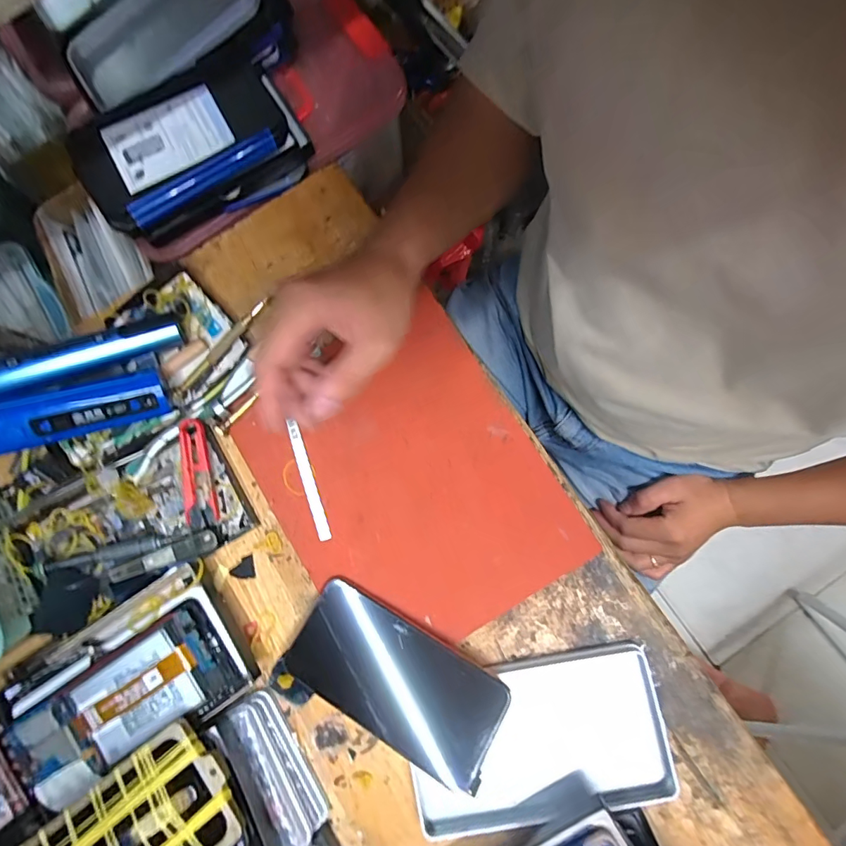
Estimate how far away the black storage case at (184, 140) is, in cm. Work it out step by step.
Edge pixels: (88, 194), (281, 99)
Physical span parallel to the image plane: about 19.3 cm
Span in the image = sqrt((281 - 88)^2 + (194 - 99)^2) = 215 px
Focal length: about 460 px
Depth = focal length * physical span / span in the image = 460 * 19.3 / 215 = 41.3 cm
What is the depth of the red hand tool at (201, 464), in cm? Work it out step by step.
Edge pixels: (198, 419), (213, 521)
Physical span parallel to the image plane: about 8.2 cm
Span in the image = sqrt((213 - 198)^2 + (521 - 419)^2) = 103 px
Depth = focal length * physical span / span in the image = 460 * 8.2 / 103 = 36.6 cm
